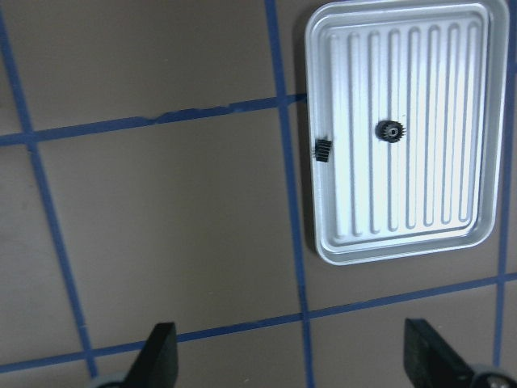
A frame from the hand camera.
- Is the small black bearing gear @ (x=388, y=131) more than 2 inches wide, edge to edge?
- no
